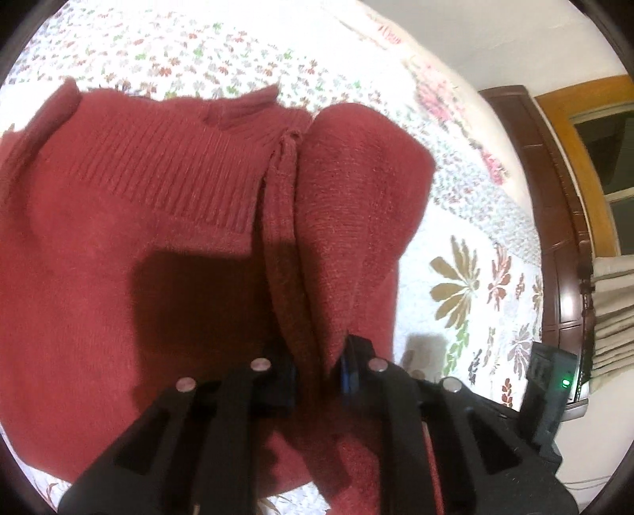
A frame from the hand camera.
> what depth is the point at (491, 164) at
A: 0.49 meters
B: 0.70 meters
A
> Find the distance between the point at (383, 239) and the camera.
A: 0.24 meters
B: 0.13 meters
B
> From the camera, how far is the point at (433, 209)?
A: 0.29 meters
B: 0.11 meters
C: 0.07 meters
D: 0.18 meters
A
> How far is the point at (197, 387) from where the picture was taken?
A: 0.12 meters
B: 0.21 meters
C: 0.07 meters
C
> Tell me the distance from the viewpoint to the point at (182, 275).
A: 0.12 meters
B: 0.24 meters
A
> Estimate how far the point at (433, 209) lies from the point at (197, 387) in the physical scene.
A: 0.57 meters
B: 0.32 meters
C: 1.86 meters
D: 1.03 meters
B
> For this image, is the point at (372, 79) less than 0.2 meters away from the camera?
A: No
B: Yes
A
